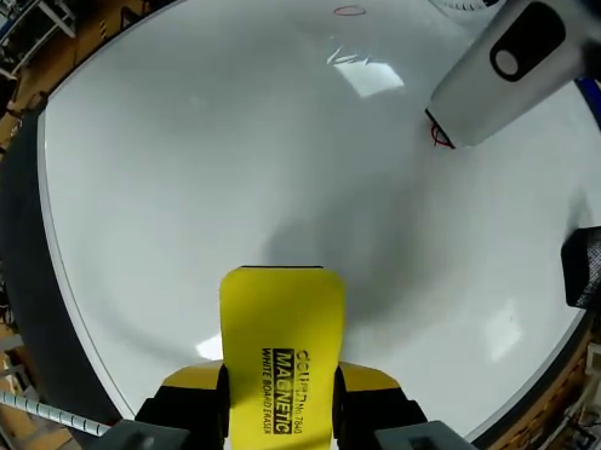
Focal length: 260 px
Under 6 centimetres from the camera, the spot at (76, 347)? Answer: no
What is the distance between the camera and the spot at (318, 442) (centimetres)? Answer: 8.5
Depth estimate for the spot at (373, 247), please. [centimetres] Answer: 16.1
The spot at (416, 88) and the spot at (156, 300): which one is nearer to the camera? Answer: spot at (156, 300)
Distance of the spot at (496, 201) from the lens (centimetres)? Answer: 16.8
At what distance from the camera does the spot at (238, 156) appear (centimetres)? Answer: 16.9
